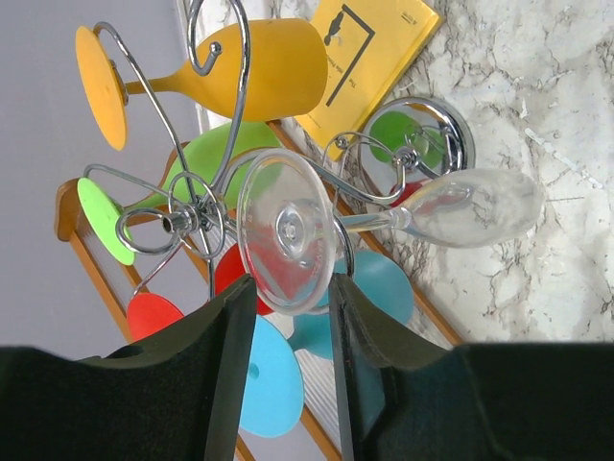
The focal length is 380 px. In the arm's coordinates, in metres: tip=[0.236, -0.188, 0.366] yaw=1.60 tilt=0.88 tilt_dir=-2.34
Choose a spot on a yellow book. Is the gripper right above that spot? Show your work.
Yellow book: at (374, 38)
Spot straight below the gripper: (310, 274)
Error right in the image: about -0.165 m (as if seen from straight overhead; perspective puts the point's pixel right of the landing spot)
Error up in the image: about 0.159 m
Image right, in the arm's axes = (cos(yaw), sin(yaw)) = (cos(1.60), sin(1.60)) = (-0.029, 1.000)
Image up, in the arm's axes = (-sin(yaw), cos(yaw)) = (-1.000, -0.029)
Move = error right * image right + error up * image up = -0.165 * (-0.029, 1.000) + 0.159 * (-1.000, -0.029) = (-0.154, -0.170) m
Goal = tip + move = (0.236, -0.188) + (-0.154, -0.170) = (0.082, -0.358) m
Length of the move = sqrt((-0.154)^2 + (-0.170)^2) = 0.229 m
Lined up (within 0.02 m)? 0.229 >= 0.02, so no
